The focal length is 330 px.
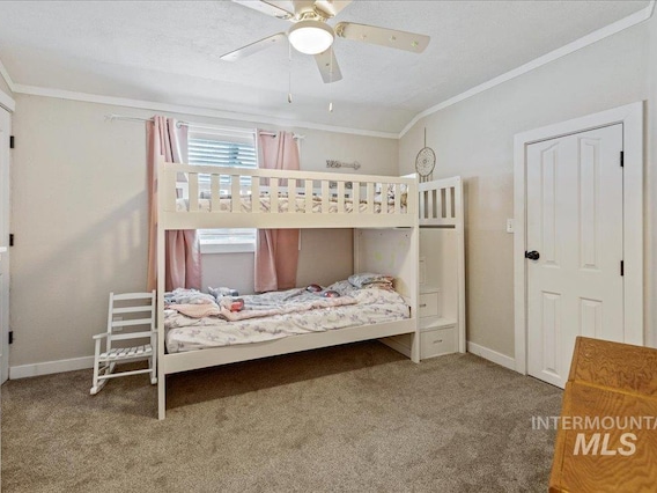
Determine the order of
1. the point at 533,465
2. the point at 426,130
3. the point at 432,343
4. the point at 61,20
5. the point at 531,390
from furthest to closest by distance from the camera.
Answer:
the point at 426,130 → the point at 432,343 → the point at 531,390 → the point at 61,20 → the point at 533,465

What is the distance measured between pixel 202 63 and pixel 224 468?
277 cm

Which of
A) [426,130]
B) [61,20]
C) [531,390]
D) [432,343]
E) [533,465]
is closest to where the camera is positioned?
[533,465]

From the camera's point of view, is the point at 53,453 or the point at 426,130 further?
the point at 426,130

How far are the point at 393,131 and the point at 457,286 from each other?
6.85 feet

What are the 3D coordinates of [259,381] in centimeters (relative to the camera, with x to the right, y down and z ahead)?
(-55, 108, 264)

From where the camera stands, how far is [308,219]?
2496 millimetres

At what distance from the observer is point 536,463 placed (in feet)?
5.64

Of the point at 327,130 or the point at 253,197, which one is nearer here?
the point at 253,197

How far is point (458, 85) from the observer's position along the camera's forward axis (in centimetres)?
311

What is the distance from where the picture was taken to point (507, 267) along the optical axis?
2.94m

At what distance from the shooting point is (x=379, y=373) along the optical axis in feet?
9.12

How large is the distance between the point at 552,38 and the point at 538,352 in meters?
2.31

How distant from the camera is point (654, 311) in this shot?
1964mm

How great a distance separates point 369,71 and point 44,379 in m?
3.68

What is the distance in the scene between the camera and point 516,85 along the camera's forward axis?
2.82m

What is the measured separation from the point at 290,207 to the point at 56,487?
1965mm

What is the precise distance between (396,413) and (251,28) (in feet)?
8.79

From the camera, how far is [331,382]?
2618 mm

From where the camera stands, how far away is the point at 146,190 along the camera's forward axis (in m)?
3.00

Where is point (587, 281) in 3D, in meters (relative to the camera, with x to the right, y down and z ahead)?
(1.82, 0.25, 2.41)

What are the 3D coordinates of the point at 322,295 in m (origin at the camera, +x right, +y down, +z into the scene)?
(-0.07, 0.47, 3.20)

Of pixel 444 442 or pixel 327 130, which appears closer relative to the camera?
pixel 444 442
